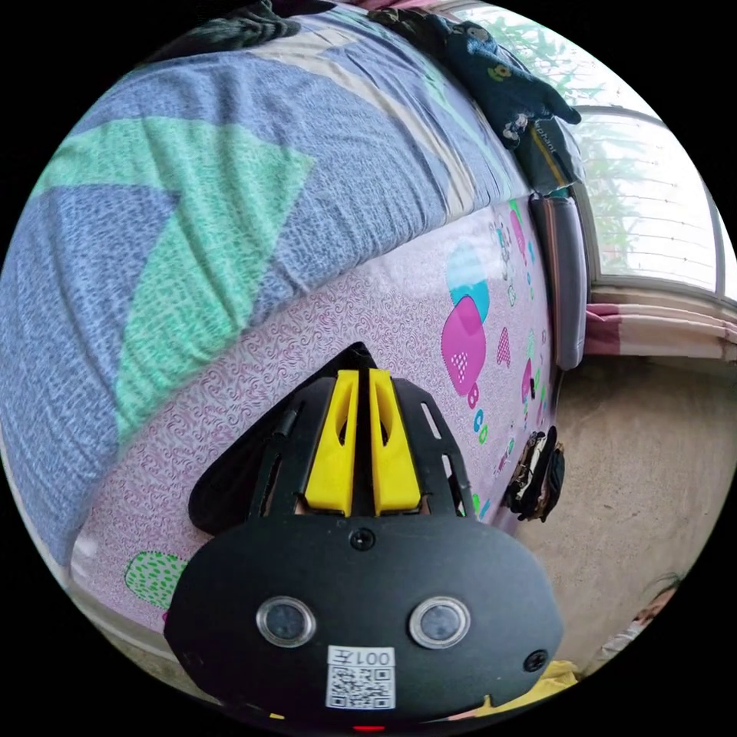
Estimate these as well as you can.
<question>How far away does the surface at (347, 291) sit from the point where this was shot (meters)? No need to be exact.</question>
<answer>Close to 0.20 m.</answer>
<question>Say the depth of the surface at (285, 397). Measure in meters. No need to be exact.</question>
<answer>It's roughly 0.18 m from the lens.</answer>
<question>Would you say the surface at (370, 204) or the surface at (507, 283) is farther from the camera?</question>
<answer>The surface at (507, 283) is farther.</answer>
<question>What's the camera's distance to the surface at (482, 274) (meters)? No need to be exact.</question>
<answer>That's 0.37 m.</answer>
